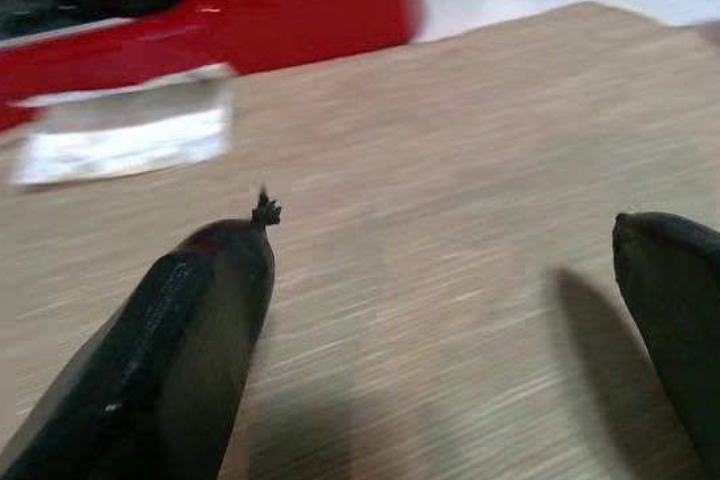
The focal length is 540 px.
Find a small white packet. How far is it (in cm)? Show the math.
Position in the image: (126, 130)
Edges: (22, 148), (232, 108)
Size in pixels = √((232 - 22)² + (148 - 108)²) = 214 px
Real size ≈ 7.9 cm
Depth = focal length × real size / size in pixels = 540 × 7.9 / 214 = 19.9 cm
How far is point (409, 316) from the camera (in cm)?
11.5
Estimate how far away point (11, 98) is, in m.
0.231
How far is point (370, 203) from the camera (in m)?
0.153
